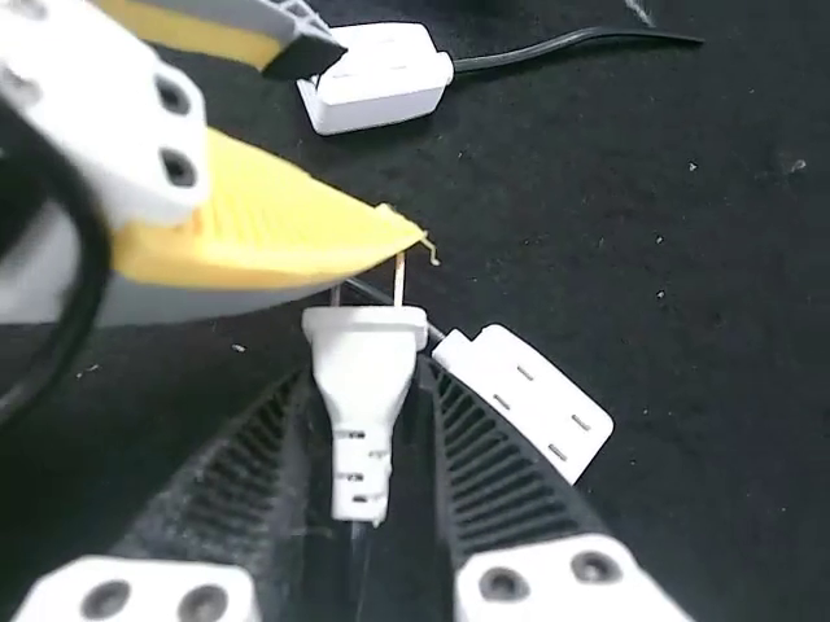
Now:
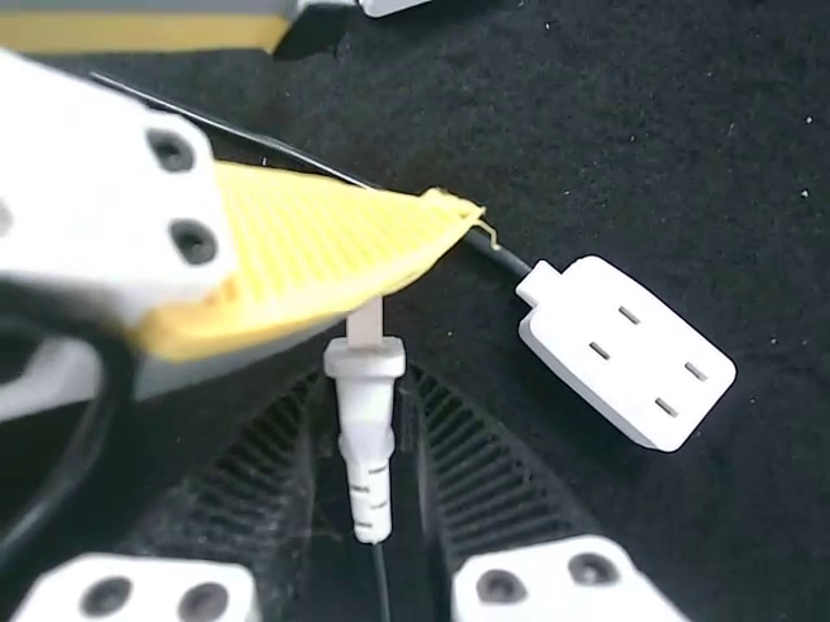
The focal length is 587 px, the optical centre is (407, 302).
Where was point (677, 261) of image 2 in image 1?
[565, 340]
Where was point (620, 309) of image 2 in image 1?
[518, 367]
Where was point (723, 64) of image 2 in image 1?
[593, 194]
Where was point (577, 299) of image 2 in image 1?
[484, 359]
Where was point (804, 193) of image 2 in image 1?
[660, 294]
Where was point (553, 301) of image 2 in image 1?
[463, 360]
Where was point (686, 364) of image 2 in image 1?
[573, 416]
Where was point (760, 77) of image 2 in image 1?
[622, 206]
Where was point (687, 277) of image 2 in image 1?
[573, 354]
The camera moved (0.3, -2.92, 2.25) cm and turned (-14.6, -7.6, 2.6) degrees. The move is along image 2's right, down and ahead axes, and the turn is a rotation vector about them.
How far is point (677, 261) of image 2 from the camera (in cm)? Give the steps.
Same point in image 1: (565, 340)
Lens distortion: small
Without the rotation = (565, 340) rotated by (14.6, 7.6, -2.6) degrees = (654, 177)
Disparity in y = 177 - 261 = -84 px
Pixels from centre = 177 - 302 = -125 px
Depth = (focal length * move down - pixels from centre * move ahead) / disparity = (587 * (-2.92) - (-125) * 2.25) / (-84) = (-1714.04 - (-281.25)) / (-84) = -1432.79 / (-84) = 17.1 cm
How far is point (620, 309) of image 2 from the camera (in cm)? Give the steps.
Same point in image 1: (518, 367)
Lens distortion: small
Without the rotation = (518, 367) rotated by (14.6, 7.6, -2.6) degrees = (602, 209)
Disparity in y = 209 - 309 = -100 px
Pixels from centre = 209 - 302 = -93 px
Depth = (focal length * move down - pixels from centre * move ahead) / disparity = (587 * (-2.92) - (-93) * 2.25) / (-100) = (-1714.04 - (-209.25)) / (-100) = -1504.79 / (-100) = 15.0 cm
